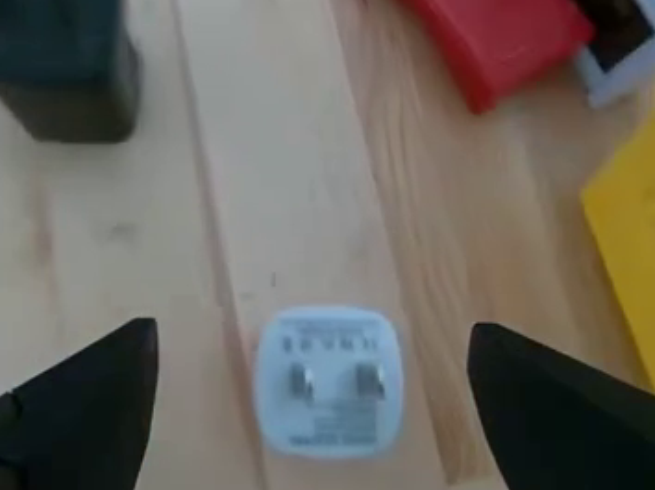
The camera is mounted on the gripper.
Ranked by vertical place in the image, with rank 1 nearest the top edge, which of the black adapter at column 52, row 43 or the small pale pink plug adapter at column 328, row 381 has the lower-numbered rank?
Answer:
the black adapter
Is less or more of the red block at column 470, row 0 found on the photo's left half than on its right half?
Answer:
less
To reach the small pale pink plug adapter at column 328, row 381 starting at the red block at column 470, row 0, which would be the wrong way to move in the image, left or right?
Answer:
right
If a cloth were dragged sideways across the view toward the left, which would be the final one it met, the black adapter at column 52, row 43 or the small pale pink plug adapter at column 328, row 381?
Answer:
the black adapter
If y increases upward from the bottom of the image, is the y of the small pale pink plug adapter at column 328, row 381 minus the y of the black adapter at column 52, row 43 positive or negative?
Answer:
negative
